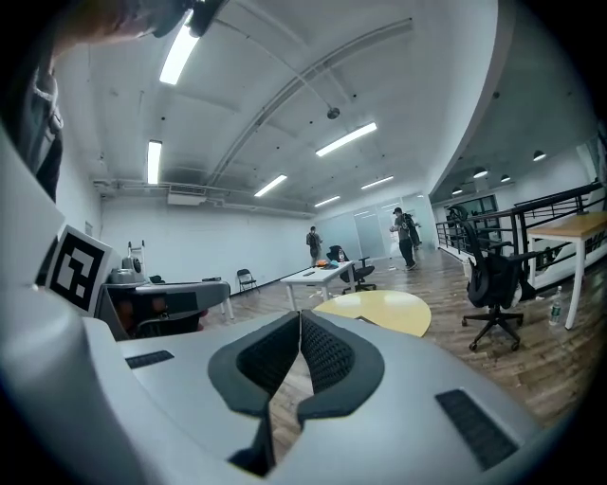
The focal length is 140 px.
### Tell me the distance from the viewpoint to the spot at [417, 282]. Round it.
2.3 metres.

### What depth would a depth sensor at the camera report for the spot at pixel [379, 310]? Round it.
0.6 metres.

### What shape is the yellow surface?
The yellow surface looks round.

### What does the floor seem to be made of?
The floor seems to be made of wood planks.

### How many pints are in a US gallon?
There are 8 pints in a US gallon.

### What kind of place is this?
A large indoor office or workspace

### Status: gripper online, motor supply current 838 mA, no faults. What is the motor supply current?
The motor supply current is 838 mA.

